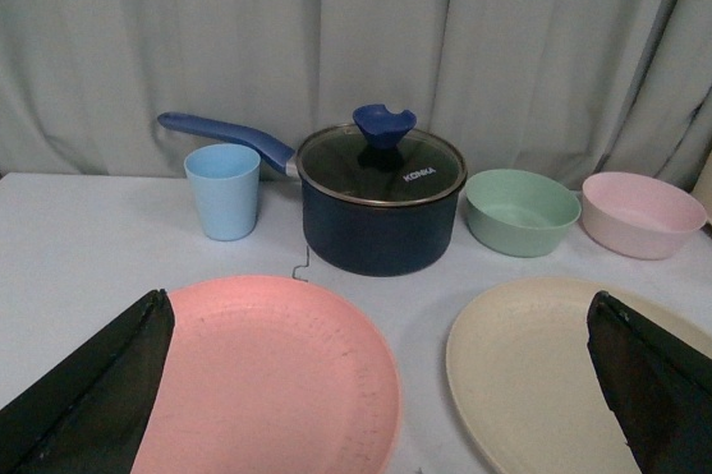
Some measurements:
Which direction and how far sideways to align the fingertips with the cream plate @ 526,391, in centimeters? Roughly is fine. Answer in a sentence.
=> The horizontal offset in the image from the tool tip to the cream plate @ 526,391 is 14 centimeters to the right.
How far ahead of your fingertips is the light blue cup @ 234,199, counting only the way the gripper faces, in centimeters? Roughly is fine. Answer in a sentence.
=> The axial distance from the jaws to the light blue cup @ 234,199 is 36 centimeters.
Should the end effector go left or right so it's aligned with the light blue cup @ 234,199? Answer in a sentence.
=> To line up with the light blue cup @ 234,199, the gripper must shift left.
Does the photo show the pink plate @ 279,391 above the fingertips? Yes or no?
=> No.
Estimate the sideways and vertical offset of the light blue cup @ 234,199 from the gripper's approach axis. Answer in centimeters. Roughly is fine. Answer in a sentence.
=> To center the light blue cup @ 234,199 on the tool axis, the gripper moves 10 centimeters to the left and 20 centimeters down.
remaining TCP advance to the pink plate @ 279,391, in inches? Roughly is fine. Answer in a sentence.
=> The axial distance from the jaws to the pink plate @ 279,391 is 7 inches.
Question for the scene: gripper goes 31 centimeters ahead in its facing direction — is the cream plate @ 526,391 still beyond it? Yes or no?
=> No.
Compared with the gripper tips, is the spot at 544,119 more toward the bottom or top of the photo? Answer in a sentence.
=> The spot at 544,119 is closer to the top edge than the gripper tips.
